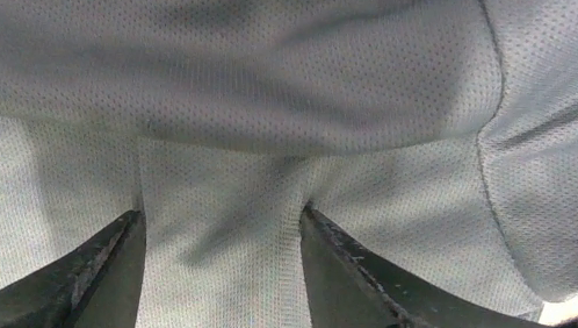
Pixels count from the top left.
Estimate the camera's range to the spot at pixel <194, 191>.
14.3 centimeters

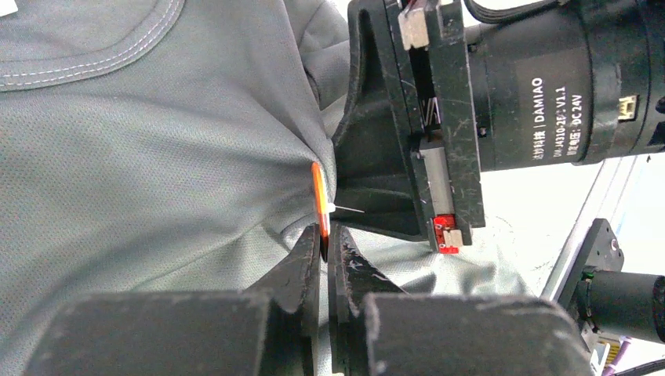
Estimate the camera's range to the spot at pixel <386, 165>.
14.7 centimeters

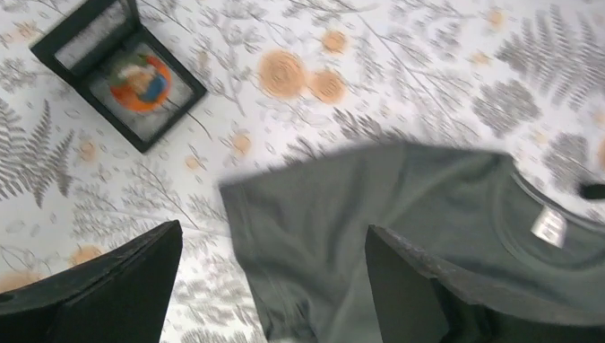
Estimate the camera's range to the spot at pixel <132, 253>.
10.5 centimeters

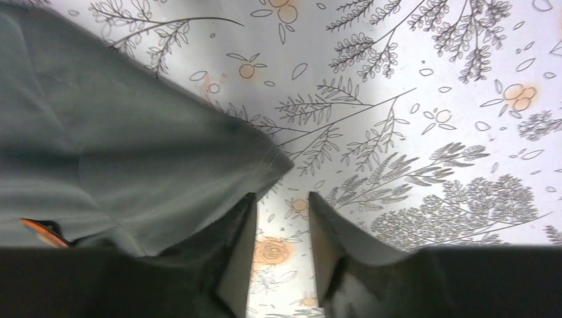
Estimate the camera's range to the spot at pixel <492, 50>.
14.6 centimeters

